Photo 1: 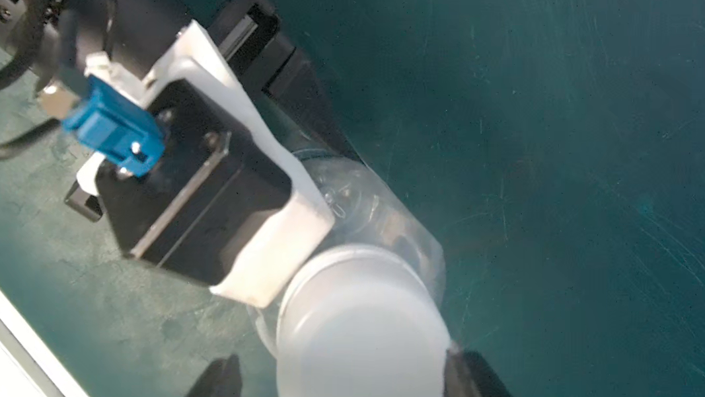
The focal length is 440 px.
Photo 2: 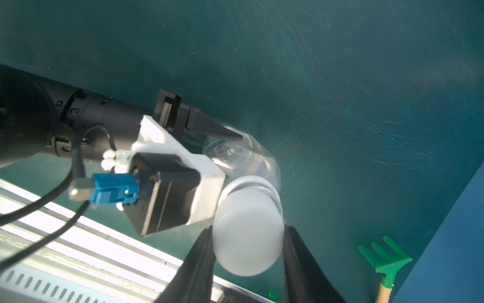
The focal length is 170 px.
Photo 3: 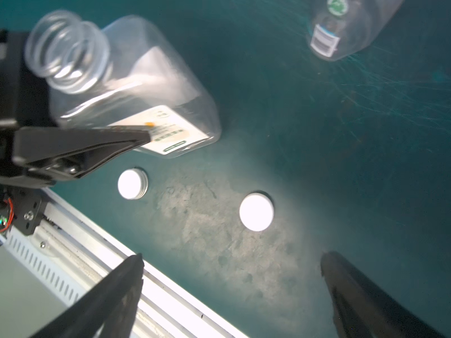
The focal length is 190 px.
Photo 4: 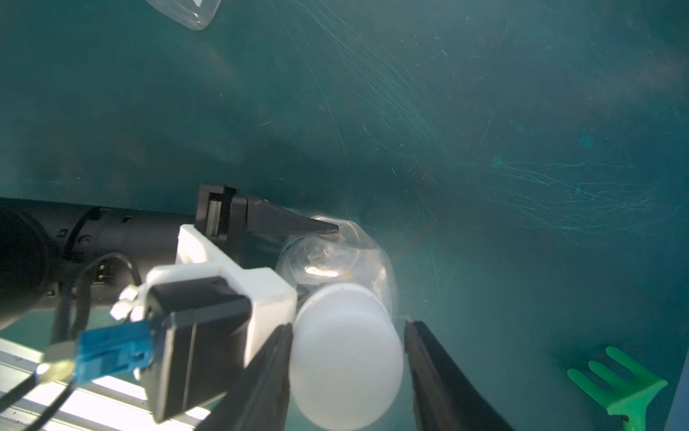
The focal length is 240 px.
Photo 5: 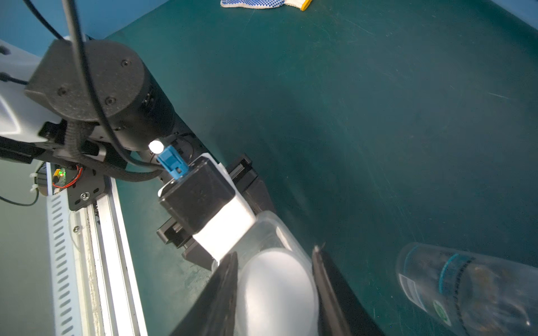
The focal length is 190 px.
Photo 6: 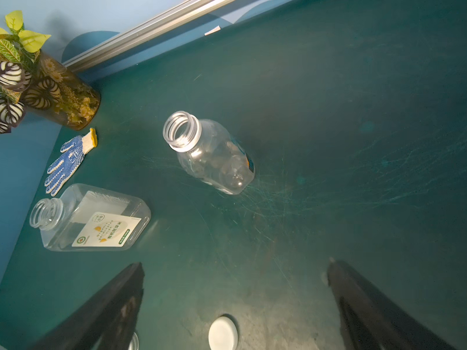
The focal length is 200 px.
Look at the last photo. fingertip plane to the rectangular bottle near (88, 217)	6.6 inches
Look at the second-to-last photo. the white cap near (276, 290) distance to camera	3.0 inches
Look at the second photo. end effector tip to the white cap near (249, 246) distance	0.3 inches
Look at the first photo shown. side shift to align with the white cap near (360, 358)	Right by 0.2 inches
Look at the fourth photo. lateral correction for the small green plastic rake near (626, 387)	Right by 11.6 inches
